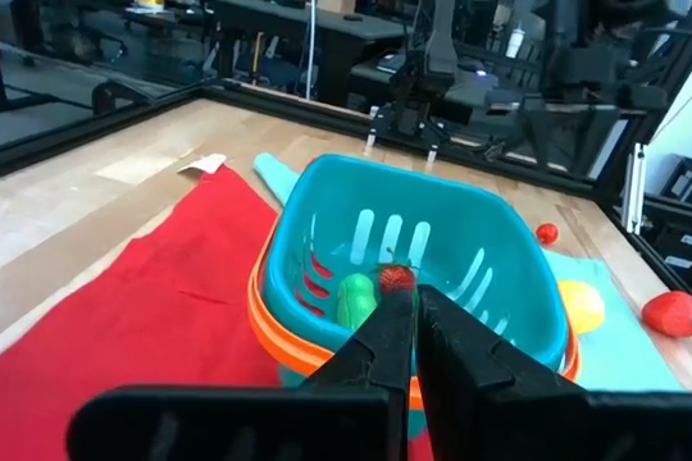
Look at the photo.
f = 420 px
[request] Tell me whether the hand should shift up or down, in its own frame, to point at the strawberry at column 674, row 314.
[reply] down
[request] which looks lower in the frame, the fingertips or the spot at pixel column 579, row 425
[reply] the spot at pixel column 579, row 425
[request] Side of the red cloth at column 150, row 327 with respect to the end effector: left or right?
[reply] left
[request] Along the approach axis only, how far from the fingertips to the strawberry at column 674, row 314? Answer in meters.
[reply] 0.241 meters
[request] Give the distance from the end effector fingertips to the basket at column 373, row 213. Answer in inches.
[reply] 10.6 inches
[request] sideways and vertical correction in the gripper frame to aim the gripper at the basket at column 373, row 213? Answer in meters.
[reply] left 0.003 meters and down 0.054 meters
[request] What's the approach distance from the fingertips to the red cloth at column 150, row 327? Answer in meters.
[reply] 0.129 meters
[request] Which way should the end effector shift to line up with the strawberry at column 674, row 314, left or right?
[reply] right
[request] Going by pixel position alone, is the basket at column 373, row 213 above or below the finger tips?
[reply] above
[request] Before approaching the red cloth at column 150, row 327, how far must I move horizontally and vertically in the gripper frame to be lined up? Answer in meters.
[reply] left 0.146 meters and down 0.089 meters
